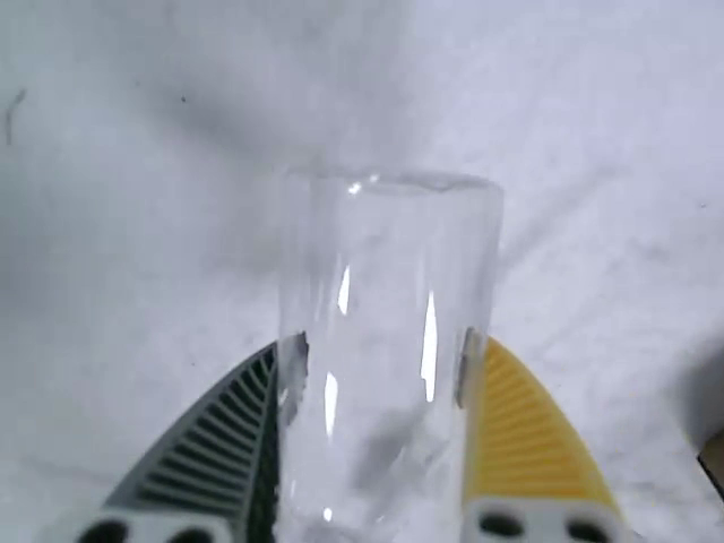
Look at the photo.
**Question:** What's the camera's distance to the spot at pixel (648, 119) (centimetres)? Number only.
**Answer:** 13.7

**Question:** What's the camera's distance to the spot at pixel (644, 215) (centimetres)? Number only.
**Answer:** 14.9

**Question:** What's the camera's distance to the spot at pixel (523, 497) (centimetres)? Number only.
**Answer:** 8.3

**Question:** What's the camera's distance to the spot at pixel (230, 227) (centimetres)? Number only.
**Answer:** 14.9

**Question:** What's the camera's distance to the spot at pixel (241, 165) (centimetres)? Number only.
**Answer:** 14.1

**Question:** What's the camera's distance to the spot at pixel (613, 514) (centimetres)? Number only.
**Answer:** 7.8

